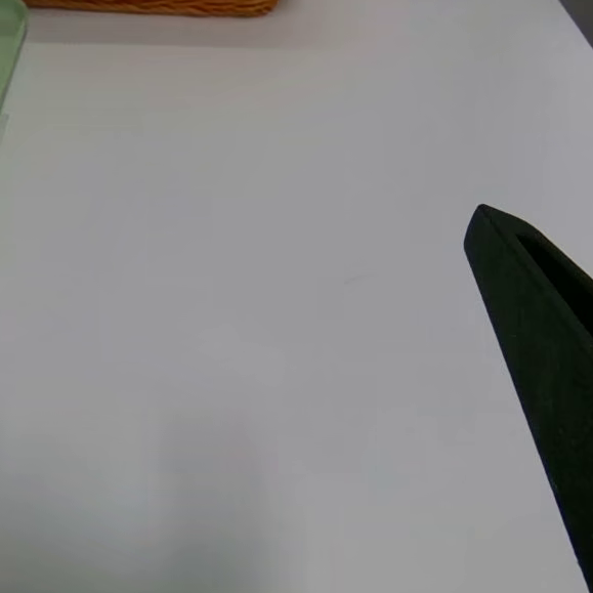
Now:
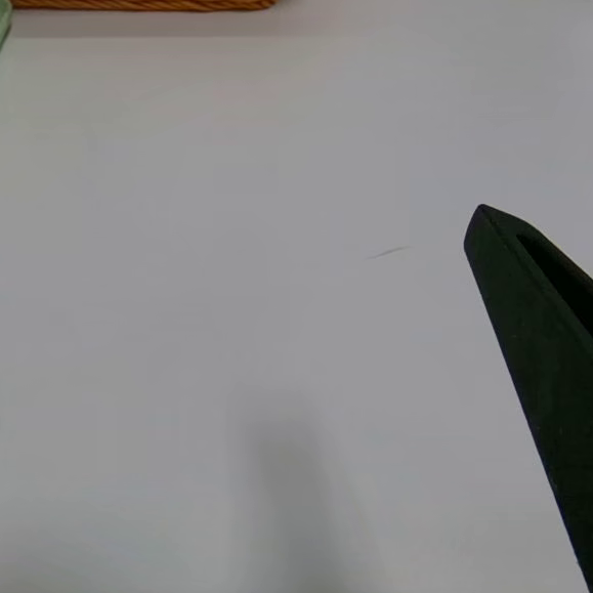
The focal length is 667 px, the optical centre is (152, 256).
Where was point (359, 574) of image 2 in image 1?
[305, 551]
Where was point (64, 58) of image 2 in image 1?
[76, 67]
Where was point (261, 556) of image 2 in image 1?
[234, 536]
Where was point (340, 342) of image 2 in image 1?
[306, 362]
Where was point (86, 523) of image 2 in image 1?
[103, 508]
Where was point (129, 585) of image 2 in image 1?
[136, 555]
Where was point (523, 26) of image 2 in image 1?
[500, 43]
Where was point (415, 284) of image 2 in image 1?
[371, 310]
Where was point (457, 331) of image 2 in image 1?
[400, 354]
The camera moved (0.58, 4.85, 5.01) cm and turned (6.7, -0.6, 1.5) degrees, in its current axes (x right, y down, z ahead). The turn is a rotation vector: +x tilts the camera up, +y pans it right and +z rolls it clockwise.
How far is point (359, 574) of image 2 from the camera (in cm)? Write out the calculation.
Match in image 1: (305, 551)
Lens distortion: small
With the camera's turn undone = (305, 551) rotated by (-6.7, 0.6, -1.5) degrees = (331, 646)
Shift in y = 646 - 574 = 72 px
Pixels from centre = 646 - 256 = 390 px
Depth = (focal length * move down - pixels from centre * move ahead) / shift = (667 * 4.85 - 390 * 5.01) / 72 = (3234.95 - 1953.9) / 72 = 1281.05 / 72 = 17.8 cm
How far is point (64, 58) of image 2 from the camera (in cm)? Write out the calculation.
Match in image 1: (76, 67)
Lens distortion: small
With the camera's turn undone = (76, 67) rotated by (-6.7, 0.6, -1.5) degrees = (81, 151)
Shift in y = 151 - 58 = 93 px
Pixels from centre = 151 - 256 = -105 px
Depth = (focal length * move down - pixels from centre * move ahead) / shift = (667 * 4.85 - (-105) * 5.01) / 93 = (3234.95 - (-526.05)) / 93 = 3761 / 93 = 40.4 cm
